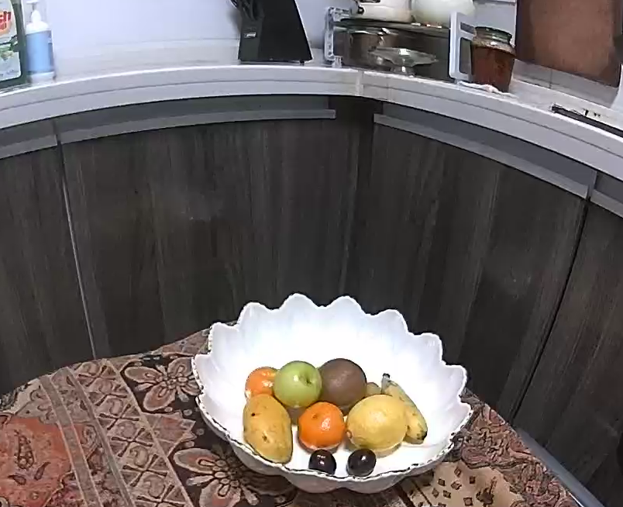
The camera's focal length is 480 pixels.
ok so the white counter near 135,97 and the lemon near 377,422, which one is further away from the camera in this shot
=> The white counter.
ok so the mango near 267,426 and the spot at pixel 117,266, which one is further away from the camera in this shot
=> The spot at pixel 117,266.
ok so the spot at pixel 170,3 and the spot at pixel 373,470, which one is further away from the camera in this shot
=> The spot at pixel 170,3.
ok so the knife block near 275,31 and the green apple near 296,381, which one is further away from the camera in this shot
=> The knife block.
